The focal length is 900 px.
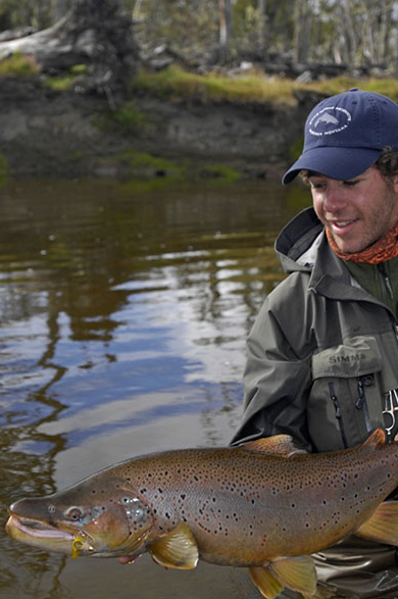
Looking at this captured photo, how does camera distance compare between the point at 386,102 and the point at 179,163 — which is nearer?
the point at 386,102

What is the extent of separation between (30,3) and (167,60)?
2981 centimetres

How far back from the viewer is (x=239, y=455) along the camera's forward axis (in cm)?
325

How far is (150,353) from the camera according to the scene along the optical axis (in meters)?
8.40

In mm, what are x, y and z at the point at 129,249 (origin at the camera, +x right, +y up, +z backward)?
(-1098, 782, -14162)

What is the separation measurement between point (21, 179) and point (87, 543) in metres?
25.7

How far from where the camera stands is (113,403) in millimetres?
7090

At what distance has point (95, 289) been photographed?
1118 centimetres

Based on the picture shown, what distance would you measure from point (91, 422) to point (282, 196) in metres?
17.4

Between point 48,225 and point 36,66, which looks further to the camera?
point 36,66

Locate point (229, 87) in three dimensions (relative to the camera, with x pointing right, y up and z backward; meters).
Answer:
(1.04, 7.30, -31.41)

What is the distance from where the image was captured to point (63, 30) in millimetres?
30991

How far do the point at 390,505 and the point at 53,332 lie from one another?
242 inches

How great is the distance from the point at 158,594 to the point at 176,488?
5.43 feet

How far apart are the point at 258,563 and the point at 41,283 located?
28.3 feet

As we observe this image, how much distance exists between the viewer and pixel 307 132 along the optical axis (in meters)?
3.95

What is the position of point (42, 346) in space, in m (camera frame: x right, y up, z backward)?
(-1.50, -0.45, -8.59)

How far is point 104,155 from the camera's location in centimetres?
3056

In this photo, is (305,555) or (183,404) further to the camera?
(183,404)

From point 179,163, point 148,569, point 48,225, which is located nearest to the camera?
point 148,569

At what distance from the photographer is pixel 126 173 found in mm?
29662

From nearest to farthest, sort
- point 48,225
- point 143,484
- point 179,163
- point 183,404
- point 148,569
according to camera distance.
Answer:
point 143,484, point 148,569, point 183,404, point 48,225, point 179,163

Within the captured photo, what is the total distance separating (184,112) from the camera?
31191 mm
